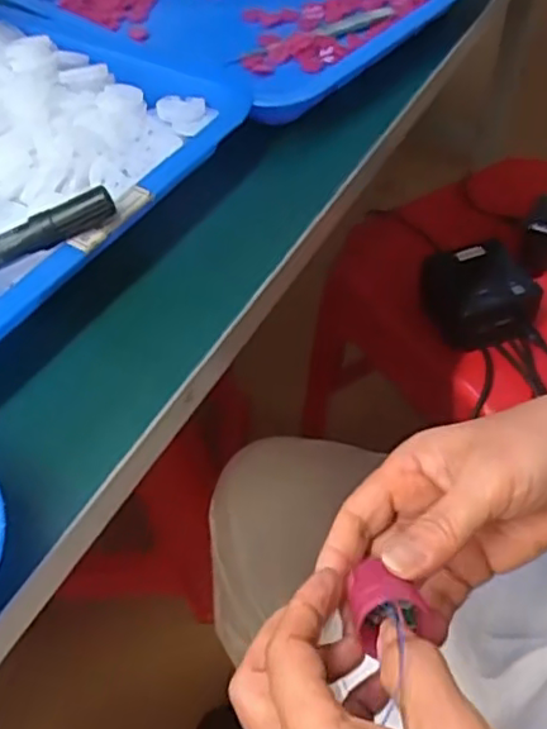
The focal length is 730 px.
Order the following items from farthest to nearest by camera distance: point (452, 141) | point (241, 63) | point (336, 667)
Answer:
point (452, 141)
point (241, 63)
point (336, 667)

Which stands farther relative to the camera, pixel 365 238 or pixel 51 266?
pixel 365 238

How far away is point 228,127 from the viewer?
37.7cm

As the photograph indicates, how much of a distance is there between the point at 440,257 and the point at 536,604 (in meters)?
0.311

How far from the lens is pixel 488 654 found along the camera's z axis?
430mm

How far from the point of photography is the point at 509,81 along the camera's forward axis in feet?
4.794

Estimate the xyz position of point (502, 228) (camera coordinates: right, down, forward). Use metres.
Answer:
(0.223, -0.133, 0.711)

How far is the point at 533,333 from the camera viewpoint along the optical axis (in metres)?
0.605

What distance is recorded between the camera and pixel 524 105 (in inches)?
61.02

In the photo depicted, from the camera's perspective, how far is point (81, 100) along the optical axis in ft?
1.300

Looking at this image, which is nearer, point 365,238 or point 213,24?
point 213,24

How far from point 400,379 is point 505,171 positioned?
24.8cm

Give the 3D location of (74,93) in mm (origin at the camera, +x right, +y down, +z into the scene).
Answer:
(-110, -150, 400)

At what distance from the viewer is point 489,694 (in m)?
0.411

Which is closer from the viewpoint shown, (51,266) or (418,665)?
(418,665)

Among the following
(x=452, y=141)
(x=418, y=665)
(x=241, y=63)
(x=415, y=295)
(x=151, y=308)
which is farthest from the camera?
(x=452, y=141)

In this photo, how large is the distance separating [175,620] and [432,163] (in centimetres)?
98.9

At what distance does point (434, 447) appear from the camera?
0.336 metres

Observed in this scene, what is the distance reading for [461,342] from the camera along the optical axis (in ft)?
2.108

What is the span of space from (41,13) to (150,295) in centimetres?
23.0

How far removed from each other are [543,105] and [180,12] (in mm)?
1285

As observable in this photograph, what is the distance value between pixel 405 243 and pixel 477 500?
0.435 m

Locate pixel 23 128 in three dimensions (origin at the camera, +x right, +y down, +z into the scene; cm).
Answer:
(-13.1, -12.4, 38.2)
